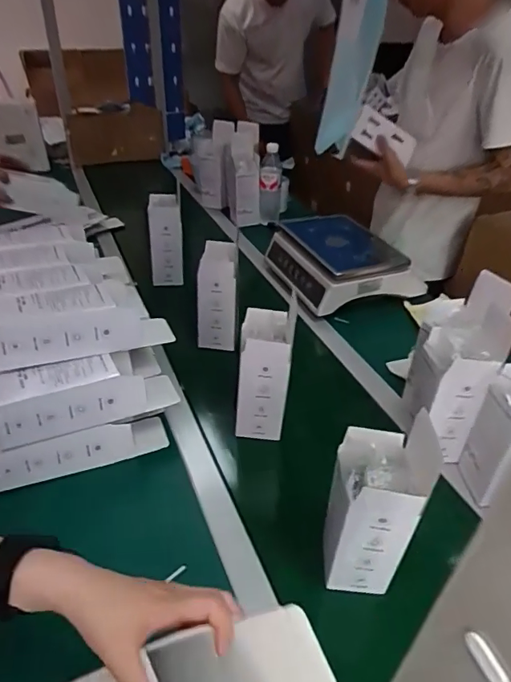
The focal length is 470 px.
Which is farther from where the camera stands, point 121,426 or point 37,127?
point 37,127

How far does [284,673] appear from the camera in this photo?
337 mm

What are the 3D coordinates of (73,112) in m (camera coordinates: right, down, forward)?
(-0.667, -0.835, 1.731)

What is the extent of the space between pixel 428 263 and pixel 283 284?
39.8 centimetres

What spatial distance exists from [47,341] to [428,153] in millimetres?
865

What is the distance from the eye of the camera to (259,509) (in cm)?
85.4

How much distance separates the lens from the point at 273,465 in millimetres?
1086

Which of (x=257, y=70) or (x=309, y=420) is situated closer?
(x=309, y=420)

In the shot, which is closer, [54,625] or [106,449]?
[54,625]

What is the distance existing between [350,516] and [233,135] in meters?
1.181

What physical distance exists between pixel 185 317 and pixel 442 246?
65.3 cm

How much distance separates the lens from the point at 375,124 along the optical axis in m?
1.019

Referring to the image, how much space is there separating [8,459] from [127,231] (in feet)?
2.974

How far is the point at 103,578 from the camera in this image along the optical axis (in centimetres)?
35.3

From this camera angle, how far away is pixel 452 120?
0.952 metres

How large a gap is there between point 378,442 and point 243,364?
22.5 centimetres

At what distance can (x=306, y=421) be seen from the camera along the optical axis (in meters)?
1.038

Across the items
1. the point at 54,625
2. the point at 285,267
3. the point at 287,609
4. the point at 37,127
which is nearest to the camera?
the point at 287,609

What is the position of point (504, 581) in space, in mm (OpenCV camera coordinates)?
(84, 81, 159)

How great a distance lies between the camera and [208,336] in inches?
35.76

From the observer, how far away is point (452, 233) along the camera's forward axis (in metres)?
1.132

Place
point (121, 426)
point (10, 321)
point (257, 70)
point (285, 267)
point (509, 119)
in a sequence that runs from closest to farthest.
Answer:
point (10, 321) → point (121, 426) → point (509, 119) → point (285, 267) → point (257, 70)

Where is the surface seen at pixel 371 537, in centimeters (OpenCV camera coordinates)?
(12.2, 20.8, 50.0)
